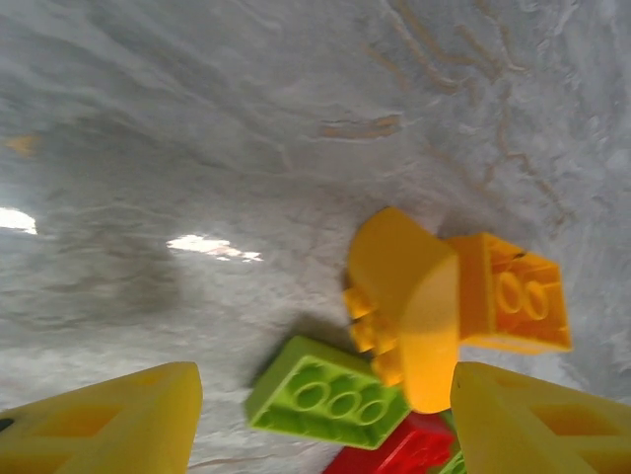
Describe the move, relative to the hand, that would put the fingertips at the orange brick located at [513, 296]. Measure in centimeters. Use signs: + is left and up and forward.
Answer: (-6.0, 0.1, 3.5)
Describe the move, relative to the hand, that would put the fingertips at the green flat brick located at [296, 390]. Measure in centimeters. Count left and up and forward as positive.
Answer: (0.9, -2.6, 2.2)
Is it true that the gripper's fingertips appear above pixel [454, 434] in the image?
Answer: yes
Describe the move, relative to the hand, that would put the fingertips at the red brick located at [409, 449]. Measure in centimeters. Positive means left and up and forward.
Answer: (-3.5, -7.4, 3.6)
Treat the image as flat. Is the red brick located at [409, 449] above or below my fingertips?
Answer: below
